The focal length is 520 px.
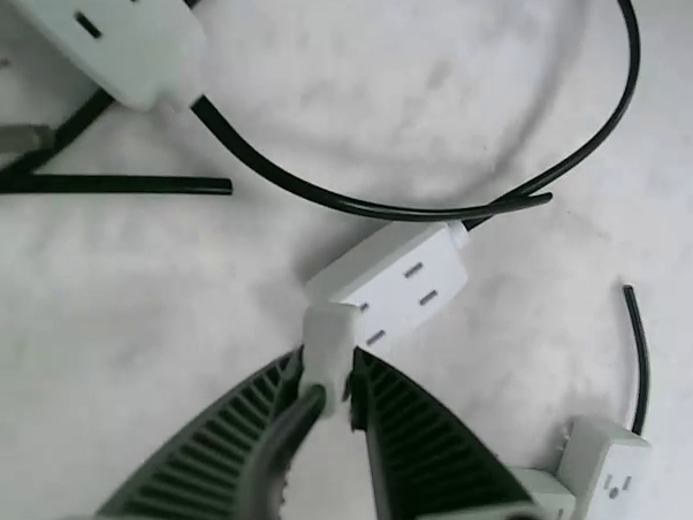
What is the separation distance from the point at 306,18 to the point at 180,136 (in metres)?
0.053

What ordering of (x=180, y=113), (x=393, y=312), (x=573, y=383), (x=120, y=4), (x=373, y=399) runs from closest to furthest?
(x=373, y=399)
(x=120, y=4)
(x=180, y=113)
(x=393, y=312)
(x=573, y=383)

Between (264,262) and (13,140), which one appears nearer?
(13,140)

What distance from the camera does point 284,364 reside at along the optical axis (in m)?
0.121

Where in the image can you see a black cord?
(325,196)

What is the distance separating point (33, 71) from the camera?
0.141m

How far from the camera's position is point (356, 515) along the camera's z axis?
0.684ft

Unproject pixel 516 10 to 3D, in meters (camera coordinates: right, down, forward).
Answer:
(0.060, -0.088, 0.184)

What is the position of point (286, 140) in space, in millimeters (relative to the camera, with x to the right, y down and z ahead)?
(-19, -38, 167)

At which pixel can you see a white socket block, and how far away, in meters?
[403, 285], 0.179 meters

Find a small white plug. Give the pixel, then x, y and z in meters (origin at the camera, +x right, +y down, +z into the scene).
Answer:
(329,344), at (-0.004, 0.020, 0.123)

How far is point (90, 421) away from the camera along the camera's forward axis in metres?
0.167

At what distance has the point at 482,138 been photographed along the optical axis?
0.190 metres

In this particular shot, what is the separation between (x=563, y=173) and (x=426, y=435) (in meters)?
0.130

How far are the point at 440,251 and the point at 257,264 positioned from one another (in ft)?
0.207

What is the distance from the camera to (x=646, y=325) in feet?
0.779

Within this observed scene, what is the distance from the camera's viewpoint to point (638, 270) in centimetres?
22.9

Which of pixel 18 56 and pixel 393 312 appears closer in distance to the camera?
pixel 18 56

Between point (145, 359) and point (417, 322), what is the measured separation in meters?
0.093

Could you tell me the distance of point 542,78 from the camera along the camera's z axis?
19.3 cm
